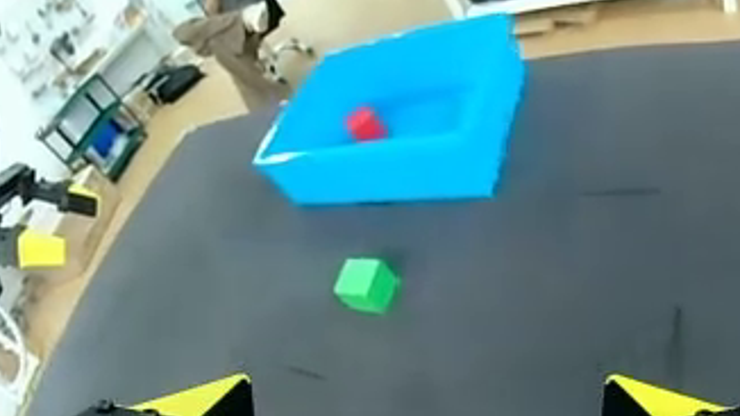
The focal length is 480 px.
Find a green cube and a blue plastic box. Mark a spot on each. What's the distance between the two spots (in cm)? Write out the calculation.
Green cube: pixel (366, 289), depth: about 33.5 cm
Blue plastic box: pixel (441, 85), depth: about 49.1 cm
Gap across the image: about 19.7 cm
Depth gap = 49.1 - 33.5 = 15.6 cm
Straight-line distance = sqrt(gap across the image^2 + depth gap^2) = sqrt(19.7^2 + 15.6^2) = 25.1 cm
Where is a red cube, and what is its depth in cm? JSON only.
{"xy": [366, 126], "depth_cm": 46.3}
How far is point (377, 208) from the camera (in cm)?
42.9
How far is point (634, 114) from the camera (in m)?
0.37
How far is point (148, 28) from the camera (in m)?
3.91
